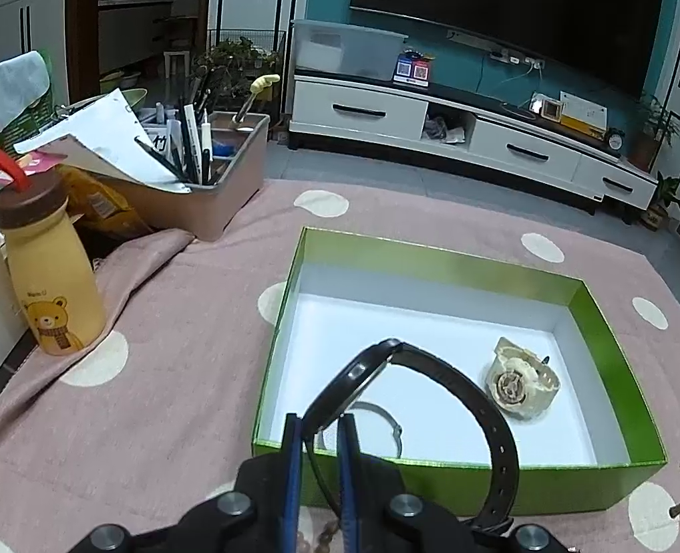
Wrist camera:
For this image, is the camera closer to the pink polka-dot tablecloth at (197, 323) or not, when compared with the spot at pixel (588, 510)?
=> no
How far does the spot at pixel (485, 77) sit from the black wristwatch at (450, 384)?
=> ~2224 mm
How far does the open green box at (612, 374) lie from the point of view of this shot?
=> ~283 mm
